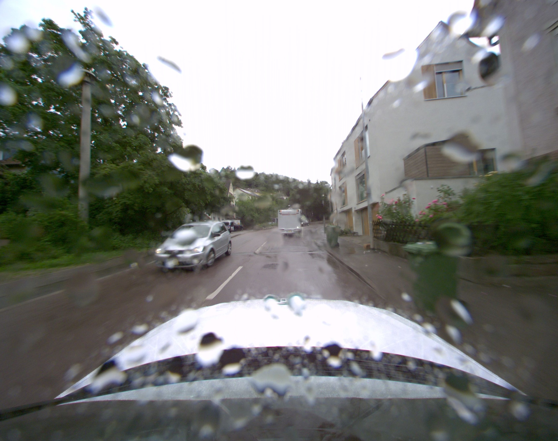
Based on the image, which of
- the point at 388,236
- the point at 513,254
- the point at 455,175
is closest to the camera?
the point at 513,254

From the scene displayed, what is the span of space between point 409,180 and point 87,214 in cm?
1683

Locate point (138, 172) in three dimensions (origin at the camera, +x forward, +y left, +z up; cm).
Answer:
(1111, 769, 244)

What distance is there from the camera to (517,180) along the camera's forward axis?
15.3ft

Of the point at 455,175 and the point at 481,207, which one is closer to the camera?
the point at 481,207

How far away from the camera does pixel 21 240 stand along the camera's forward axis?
8.96 metres

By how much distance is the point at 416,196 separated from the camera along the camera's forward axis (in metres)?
9.70

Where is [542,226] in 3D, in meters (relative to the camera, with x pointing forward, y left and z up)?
(4.24, -5.28, -0.15)

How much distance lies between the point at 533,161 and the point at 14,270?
1577cm

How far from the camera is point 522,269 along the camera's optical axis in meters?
4.20

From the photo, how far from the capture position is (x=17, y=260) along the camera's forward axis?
7.95m

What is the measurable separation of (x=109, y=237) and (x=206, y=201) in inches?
247

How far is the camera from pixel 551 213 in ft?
13.5

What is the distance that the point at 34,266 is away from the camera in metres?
7.71

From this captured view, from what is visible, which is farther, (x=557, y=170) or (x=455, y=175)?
(x=455, y=175)

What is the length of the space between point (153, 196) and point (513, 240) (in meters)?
14.2

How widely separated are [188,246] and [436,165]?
471 inches

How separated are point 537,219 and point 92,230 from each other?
15990 mm

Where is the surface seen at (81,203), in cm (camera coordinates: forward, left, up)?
(1112, 1070, 84)

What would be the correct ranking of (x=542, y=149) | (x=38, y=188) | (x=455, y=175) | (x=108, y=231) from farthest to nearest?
(x=38, y=188), (x=108, y=231), (x=455, y=175), (x=542, y=149)

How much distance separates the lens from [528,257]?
427cm

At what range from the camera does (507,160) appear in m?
5.01

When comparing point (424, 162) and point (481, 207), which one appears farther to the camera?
point (424, 162)
